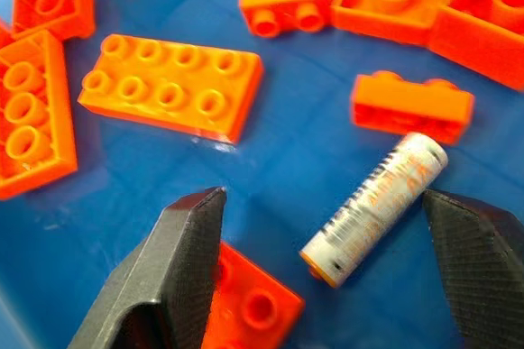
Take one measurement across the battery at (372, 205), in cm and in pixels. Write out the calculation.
Physical span ≈ 1.4 cm
Endpoints: (356, 191), (393, 224)
Span in pixels = √((393 - 356)² + (224 - 191)²) = 50 px
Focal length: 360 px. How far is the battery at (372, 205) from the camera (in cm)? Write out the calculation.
Distance from the camera = focal length × physical span / span in pixels = 360 × 1.4 / 50 = 10.1 cm
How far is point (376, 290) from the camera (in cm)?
10.0
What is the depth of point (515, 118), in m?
0.109
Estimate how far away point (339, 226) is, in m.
0.097
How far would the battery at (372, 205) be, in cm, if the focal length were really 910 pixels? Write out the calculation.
Distance from the camera = focal length × physical span / span in pixels = 910 × 1.4 / 50 = 25.5 cm
